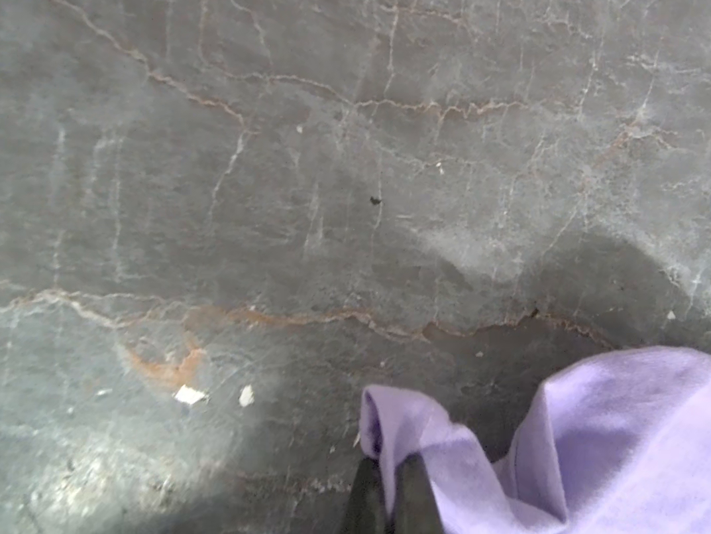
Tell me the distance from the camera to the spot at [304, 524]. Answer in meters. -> 0.134 metres
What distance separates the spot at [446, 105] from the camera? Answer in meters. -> 0.117 metres
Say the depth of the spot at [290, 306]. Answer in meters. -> 0.122 metres
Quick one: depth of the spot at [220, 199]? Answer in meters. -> 0.115 metres
